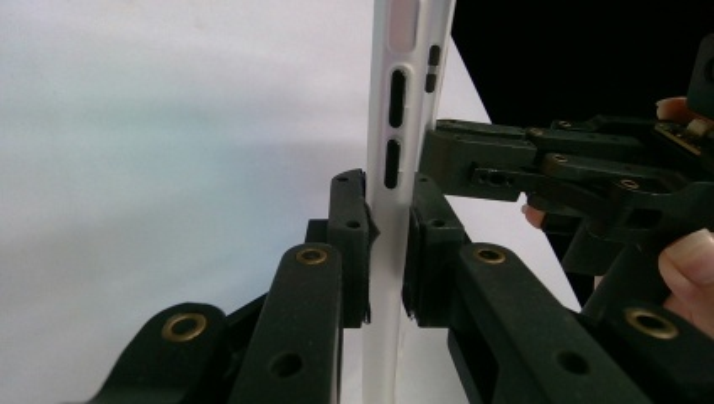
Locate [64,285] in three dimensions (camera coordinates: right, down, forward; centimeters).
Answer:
(-10.1, 2.9, 12.6)

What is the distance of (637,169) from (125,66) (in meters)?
0.216

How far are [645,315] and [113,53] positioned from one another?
0.694ft

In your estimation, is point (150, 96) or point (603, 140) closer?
point (603, 140)

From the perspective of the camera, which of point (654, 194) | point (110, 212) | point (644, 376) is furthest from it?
point (110, 212)

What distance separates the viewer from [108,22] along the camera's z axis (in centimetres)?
17.1

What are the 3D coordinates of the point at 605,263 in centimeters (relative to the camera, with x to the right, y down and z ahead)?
(10.6, 2.6, 15.4)

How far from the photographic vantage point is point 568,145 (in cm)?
14.8

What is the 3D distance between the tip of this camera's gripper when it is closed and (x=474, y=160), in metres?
0.043

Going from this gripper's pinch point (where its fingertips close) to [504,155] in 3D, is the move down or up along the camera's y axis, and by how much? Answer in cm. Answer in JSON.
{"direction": "up", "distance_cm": 1.9}

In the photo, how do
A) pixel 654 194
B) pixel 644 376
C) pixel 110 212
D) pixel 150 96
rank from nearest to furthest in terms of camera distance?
1. pixel 644 376
2. pixel 654 194
3. pixel 110 212
4. pixel 150 96

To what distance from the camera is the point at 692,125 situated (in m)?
0.148

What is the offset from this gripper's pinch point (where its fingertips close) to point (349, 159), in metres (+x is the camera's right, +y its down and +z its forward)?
(-0.015, -0.033, 0.151)

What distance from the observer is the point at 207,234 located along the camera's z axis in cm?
16.8

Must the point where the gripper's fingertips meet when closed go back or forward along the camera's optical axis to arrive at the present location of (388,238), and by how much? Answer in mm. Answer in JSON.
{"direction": "back", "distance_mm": 22}

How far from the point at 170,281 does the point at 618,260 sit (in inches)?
7.58

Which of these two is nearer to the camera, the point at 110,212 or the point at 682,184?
the point at 682,184

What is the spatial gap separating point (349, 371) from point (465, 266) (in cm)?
14.8

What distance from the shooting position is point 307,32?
281mm

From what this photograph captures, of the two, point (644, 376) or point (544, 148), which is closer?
point (644, 376)

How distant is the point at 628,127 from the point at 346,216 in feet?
0.496

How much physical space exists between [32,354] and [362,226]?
0.382 feet

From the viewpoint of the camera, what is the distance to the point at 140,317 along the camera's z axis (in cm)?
13.8

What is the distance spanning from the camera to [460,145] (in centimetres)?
13.1

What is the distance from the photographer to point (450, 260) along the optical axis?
8.2 cm

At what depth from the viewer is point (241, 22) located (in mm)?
234

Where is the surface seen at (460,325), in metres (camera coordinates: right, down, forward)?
(0.022, 0.027, 0.078)
